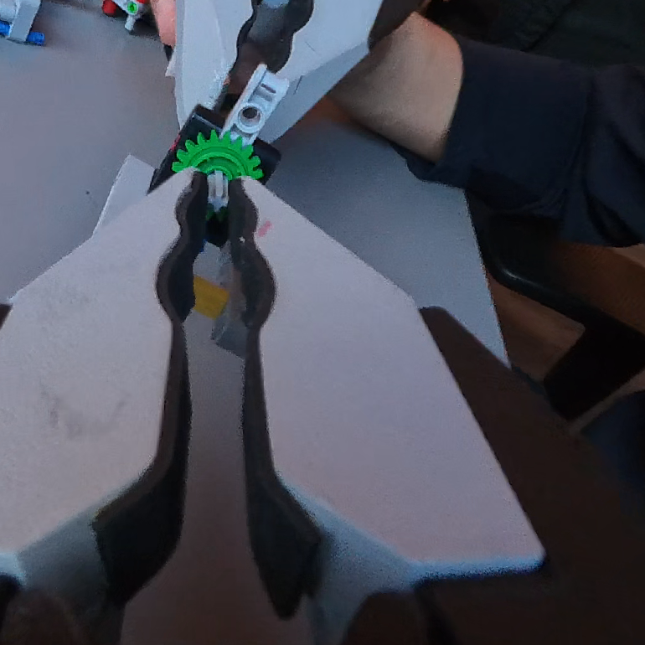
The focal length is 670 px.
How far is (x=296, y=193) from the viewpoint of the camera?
0.32m

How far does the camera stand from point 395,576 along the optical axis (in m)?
0.07

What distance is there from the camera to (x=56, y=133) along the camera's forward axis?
0.808ft

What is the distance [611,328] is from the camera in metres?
0.51

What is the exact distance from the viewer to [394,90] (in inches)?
14.38

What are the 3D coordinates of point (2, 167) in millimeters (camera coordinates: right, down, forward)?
(-113, -55, 220)

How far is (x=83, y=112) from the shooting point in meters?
0.26

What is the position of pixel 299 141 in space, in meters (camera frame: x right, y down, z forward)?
(-0.014, -0.100, 0.356)

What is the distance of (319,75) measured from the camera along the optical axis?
0.641ft

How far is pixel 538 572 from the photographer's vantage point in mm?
71

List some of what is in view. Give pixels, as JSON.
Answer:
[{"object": "green gear", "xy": [217, 157]}]
